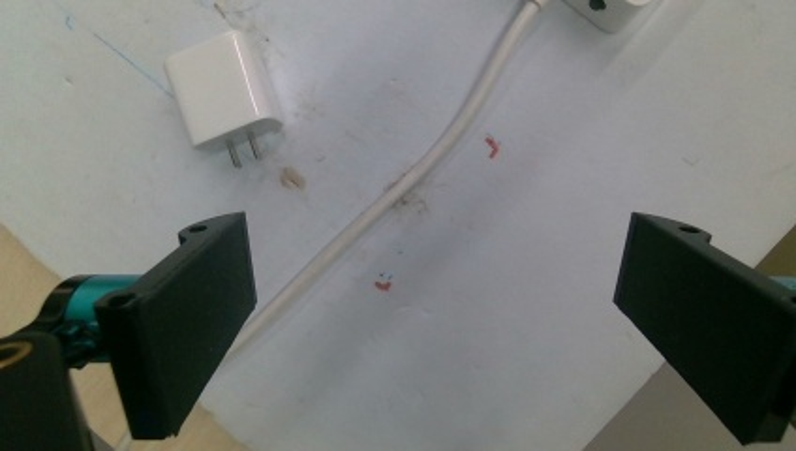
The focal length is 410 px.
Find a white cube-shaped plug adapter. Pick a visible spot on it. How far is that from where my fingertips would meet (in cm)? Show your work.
Where the fingertips would meet: at (432, 252), depth ≈ 11.4 cm
White cube-shaped plug adapter: at (220, 79), depth ≈ 20.6 cm
Ahead = object depth − fingertip depth = 20.6 − 11.4 = 9.2 cm
Right of the fingertips ≈ -10.0 cm
Down from the fingertips ≈ -8.1 cm
Straight-line distance = √(ahead² + right² + down²) = √(9.2² + (-10.0)² + (-8.1)²) = 15.8 cm
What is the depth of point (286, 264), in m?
0.23
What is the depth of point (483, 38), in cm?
21.7
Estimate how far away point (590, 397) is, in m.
0.22
